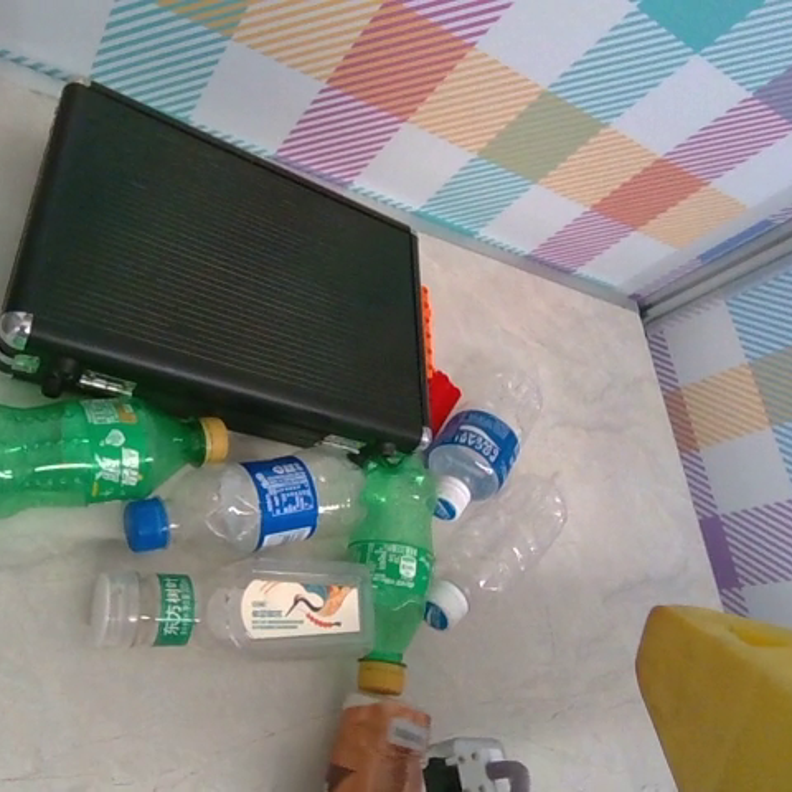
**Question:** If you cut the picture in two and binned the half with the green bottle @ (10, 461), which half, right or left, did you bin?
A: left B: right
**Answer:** A

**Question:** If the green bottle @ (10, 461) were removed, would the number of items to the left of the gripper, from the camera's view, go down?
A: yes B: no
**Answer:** A

